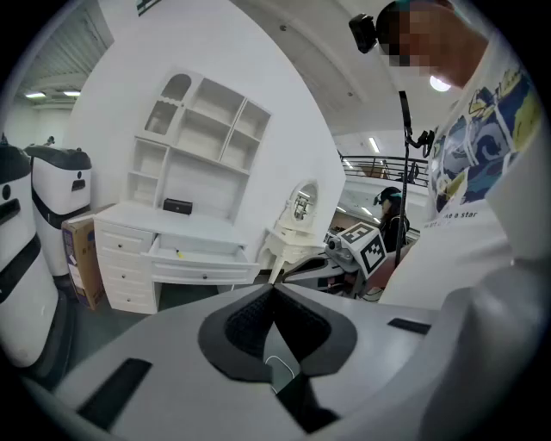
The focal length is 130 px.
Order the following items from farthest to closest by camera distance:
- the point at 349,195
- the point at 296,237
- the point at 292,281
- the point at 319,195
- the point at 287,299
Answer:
the point at 349,195 > the point at 319,195 > the point at 296,237 > the point at 292,281 > the point at 287,299

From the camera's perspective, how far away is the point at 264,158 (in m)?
1.371

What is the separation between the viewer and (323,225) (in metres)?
2.350

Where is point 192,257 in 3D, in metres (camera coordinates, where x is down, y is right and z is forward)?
(0.224, -0.501, 0.698)

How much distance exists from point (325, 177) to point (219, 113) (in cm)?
173.0

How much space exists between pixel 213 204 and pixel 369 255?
4.326 feet

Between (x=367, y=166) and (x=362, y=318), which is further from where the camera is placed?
(x=367, y=166)

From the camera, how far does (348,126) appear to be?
396.4 cm

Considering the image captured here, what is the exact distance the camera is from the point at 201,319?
52 millimetres

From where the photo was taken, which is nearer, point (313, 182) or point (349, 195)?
point (313, 182)

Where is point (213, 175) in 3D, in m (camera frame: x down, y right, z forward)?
(-0.435, -0.586, 1.149)

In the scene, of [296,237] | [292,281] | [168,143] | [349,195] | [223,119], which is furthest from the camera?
[349,195]

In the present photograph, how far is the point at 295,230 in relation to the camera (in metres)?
1.717

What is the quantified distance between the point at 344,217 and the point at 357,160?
7.968 ft

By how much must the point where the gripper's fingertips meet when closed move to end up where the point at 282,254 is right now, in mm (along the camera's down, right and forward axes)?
(313, 77, 1254)

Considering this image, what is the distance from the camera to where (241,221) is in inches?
57.04

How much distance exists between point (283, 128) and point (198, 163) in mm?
1049

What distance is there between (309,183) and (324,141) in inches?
29.69

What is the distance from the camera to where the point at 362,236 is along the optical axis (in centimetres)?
18.9

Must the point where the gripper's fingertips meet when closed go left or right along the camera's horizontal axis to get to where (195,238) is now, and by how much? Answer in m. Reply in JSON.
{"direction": "left", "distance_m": 0.481}

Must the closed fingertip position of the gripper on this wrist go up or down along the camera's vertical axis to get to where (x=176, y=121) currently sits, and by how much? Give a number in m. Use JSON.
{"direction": "up", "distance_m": 0.765}

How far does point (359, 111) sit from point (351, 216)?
4.071 metres

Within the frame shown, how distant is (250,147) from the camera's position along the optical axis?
1.200 meters

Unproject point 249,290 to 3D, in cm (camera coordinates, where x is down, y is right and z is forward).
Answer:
(5.4, -2.0, 9.2)

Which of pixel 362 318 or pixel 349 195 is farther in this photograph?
pixel 349 195

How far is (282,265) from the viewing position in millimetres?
1399

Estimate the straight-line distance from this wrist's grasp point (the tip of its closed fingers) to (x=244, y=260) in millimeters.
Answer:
783
